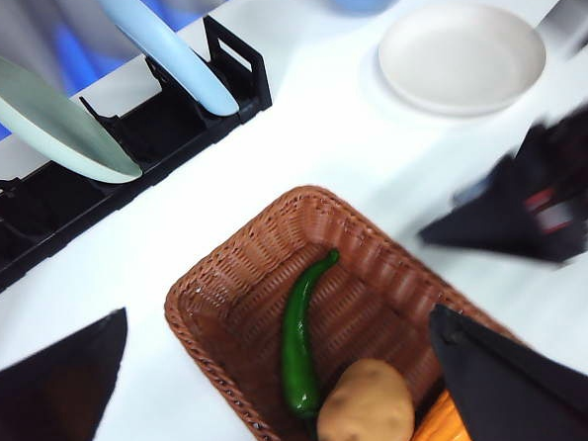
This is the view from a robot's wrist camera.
Q1. How far vertically does the green cucumber at (297, 341) sit from the gripper's forward line, in the gripper's own frame?
A1. down by 15.7cm

Q2. For alignment with the tan potato at (364, 416), what lateral step should the arm take?
A2. right by 6.0cm

Q3. L/R offset to the basket at (189, 329) from the tips?
A3. left by 7.8cm

Q4. Sideways move to line up with the green cucumber at (297, 341), please.
A4. right by 1.6cm

Q5. What side-to-side motion aligns the claw with the orange corn at (443, 440)?
A5. right by 11.4cm

Q6. how far ahead along the gripper direction is the green cucumber at (297, 341)
A6. 22.0cm

Q7. From this vantage point, how far off is the tan potato at (364, 416)?
A7. 32.2cm

